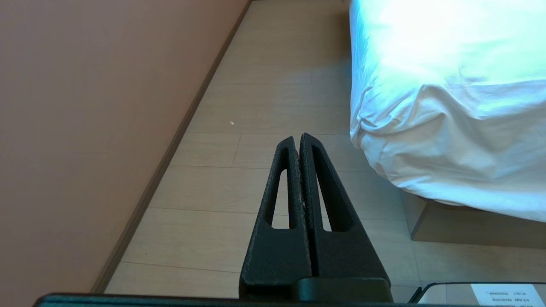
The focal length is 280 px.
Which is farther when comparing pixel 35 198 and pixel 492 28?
pixel 35 198

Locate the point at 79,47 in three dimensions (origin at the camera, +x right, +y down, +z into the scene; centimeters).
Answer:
(-48.8, -27.4, 69.2)

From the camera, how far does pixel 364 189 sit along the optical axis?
3.078 ft

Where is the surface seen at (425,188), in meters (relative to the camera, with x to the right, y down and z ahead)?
(0.289, 0.060, 0.535)

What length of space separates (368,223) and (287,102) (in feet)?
2.361

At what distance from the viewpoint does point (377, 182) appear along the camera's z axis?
3.144ft

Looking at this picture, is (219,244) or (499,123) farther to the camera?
(219,244)

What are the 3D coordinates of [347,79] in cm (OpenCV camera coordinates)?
(37.6, -40.5, 144.9)

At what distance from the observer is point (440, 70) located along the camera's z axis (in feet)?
1.389

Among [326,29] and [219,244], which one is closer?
[219,244]

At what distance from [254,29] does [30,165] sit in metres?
1.749

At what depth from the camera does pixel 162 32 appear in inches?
41.47

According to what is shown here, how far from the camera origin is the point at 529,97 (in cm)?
40.8

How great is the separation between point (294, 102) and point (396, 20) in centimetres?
82.5

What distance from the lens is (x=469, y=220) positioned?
68.1cm

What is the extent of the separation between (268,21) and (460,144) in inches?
76.69

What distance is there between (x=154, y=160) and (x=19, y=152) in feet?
1.547

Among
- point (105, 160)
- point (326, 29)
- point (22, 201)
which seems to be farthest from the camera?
point (326, 29)

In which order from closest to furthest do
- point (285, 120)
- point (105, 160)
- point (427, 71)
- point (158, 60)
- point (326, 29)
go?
point (427, 71) < point (105, 160) < point (158, 60) < point (285, 120) < point (326, 29)

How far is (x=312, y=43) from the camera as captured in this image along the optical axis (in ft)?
5.806

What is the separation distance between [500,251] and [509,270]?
0.051 m

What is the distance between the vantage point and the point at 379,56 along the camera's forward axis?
0.490 m

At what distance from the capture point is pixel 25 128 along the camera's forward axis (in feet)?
1.863
